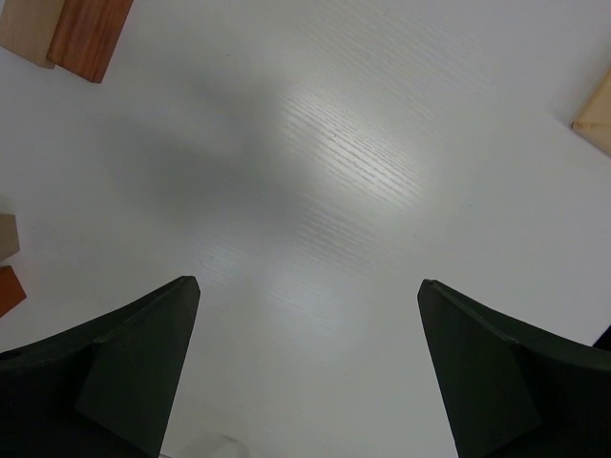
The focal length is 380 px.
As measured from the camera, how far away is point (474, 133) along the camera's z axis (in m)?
0.30

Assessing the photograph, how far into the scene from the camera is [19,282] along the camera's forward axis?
0.30m

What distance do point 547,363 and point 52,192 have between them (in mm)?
322

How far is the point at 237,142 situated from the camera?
0.927ft

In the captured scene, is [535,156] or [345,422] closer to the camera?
[535,156]

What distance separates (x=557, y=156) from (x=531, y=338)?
0.959ft

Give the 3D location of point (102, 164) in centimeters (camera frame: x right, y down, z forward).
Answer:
(-15.6, -5.1, 27.6)

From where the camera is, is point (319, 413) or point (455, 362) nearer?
point (455, 362)

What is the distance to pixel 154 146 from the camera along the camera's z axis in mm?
276

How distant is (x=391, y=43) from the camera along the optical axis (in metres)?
0.27

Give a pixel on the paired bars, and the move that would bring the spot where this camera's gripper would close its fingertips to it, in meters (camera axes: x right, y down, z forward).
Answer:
(91, 32), offset (-0.139, -0.150, 0.089)

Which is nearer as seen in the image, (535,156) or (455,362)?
(455,362)

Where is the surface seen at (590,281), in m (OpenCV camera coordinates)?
(0.270, 0.047, 0.360)

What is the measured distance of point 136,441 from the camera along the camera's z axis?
0.321 ft

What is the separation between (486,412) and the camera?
92 millimetres

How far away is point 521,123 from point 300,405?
1.060 feet

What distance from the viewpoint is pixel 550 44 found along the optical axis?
0.938 ft

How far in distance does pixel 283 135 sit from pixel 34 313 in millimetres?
251
